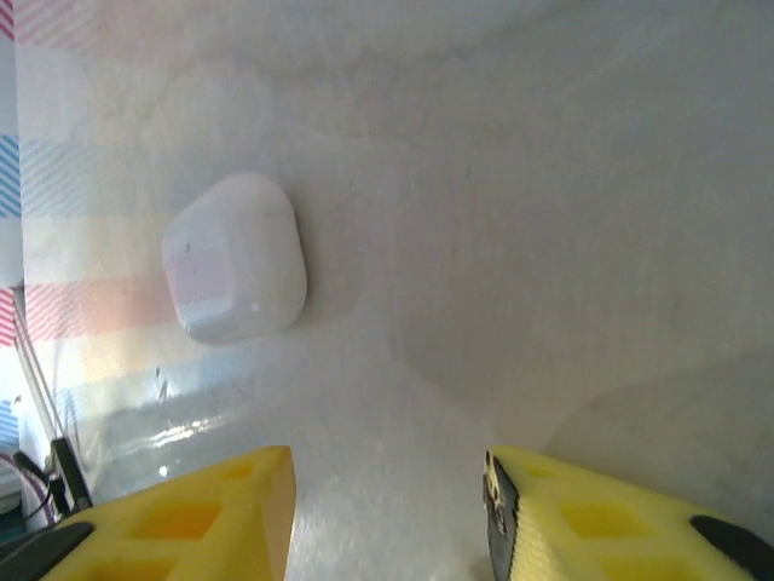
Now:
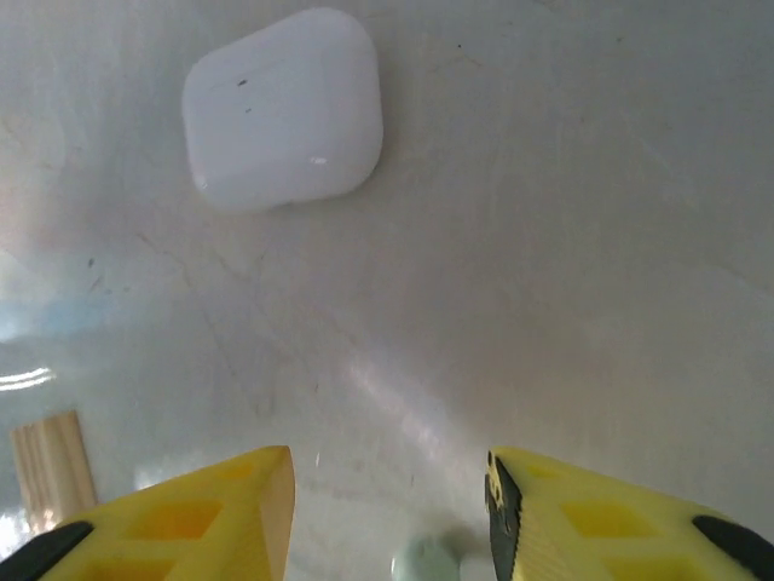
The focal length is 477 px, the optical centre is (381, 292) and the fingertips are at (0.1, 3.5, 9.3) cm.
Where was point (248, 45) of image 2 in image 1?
[187, 216]
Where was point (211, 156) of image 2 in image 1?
[184, 308]
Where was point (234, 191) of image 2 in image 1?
[207, 334]
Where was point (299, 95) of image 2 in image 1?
[223, 256]
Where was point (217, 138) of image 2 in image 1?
[184, 294]
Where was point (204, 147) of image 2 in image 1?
[180, 300]
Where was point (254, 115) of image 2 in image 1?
[198, 275]
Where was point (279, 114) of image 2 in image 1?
[214, 274]
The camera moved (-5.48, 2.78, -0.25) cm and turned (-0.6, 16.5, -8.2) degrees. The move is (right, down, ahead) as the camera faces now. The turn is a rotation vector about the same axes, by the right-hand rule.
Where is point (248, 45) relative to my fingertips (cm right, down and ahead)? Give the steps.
In image 1: (187, 216)
Lens distortion: small
With the camera's turn undone = (187, 216) rotated by (0.6, -16.5, 8.2) degrees = (17, 154)
Parallax in x = 17 − 248 = -231 px
Pixels from centre = 17 − 381 = -364 px
Depth = (focal length × move right − pixels from centre × move ahead) ÷ parallax = (477 × (-5.48) − (-364) × (-0.25)) ÷ (-231) = (-2613.96 − 91) ÷ (-231) = -2704.96 ÷ (-231) = 11.7 cm
Right of the camera = (x − centre x) × depth ÷ focal length = (248 − 381) × 11.7 ÷ 477 = -3.3 cm
Down from the camera = (y − centre y) × depth ÷ focal length = (45 − 292) × 11.7 ÷ 477 = -6.1 cm
From the fingertips = (right, down, depth) − fingertips = (-3.3, -6.1, 11.7) − (0.1, 3.5, 9.3) = (-3.4, -9.6, 2.4) cm
Between the fingers? no
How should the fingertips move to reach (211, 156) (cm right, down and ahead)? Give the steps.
In image 1: (184, 308)
Lens distortion: small
With the camera's turn undone = (184, 308) rotated by (0.6, -16.5, 8.2) degrees = (-4, 261)
Parallax in x = -4 − 211 = -215 px
Pixels from centre = -4 − 381 = -385 px
Depth = (focal length × move right − pixels from centre × move ahead) ÷ parallax = (477 × (-5.48) − (-385) × (-0.25)) ÷ (-215) = (-2613.96 − 96.25) ÷ (-215) = -2710.21 ÷ (-215) = 12.6 cm
Right of the camera = (x − centre x) × depth ÷ focal length = (211 − 381) × 12.6 ÷ 477 = -4.5 cm
Down from the camera = (y − centre y) × depth ÷ focal length = (156 − 292) × 12.6 ÷ 477 = -3.6 cm
From the fingertips = (right, down, depth) − fingertips = (-4.5, -3.6, 12.6) − (0.1, 3.5, 9.3) = (-4.6, -7.1, 3.3) cm
Between the fingers? no
